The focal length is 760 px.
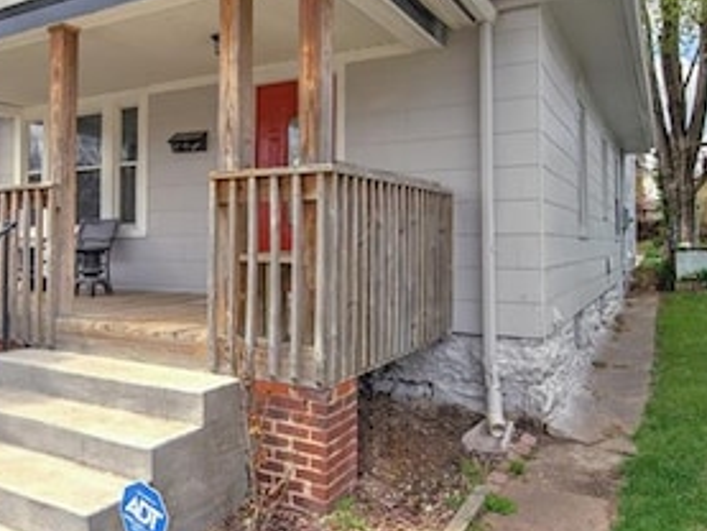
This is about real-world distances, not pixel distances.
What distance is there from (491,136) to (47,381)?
11.4 ft

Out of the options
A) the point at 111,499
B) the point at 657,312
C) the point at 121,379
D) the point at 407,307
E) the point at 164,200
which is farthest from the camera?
the point at 657,312

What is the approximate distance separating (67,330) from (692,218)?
712 inches

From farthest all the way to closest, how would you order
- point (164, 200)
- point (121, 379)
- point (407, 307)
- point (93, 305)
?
point (164, 200) → point (93, 305) → point (407, 307) → point (121, 379)

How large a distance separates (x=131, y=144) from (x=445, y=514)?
4.98 m

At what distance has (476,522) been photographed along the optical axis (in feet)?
13.9

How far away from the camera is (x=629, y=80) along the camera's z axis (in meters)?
8.96

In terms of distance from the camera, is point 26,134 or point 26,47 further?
point 26,134

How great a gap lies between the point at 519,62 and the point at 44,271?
3.67m

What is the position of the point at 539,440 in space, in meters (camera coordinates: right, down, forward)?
(1.20, 1.16, 5.70)

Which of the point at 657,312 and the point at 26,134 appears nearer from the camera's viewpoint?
the point at 26,134

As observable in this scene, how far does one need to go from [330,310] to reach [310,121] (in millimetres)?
1005

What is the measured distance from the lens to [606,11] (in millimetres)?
6293

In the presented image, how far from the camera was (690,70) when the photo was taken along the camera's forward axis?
20737mm

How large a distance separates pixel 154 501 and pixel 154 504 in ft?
0.03

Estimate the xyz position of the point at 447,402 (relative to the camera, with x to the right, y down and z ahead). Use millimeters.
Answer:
(630, 967, 5919)

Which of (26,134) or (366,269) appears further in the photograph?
(26,134)

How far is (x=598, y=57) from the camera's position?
310 inches

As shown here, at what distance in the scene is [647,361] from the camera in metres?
9.28

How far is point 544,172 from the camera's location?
5858 millimetres

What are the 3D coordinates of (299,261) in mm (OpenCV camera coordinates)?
(-287, -28, 3810)

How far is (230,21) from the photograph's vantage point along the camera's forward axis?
4.09 meters

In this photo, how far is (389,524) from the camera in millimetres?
4015
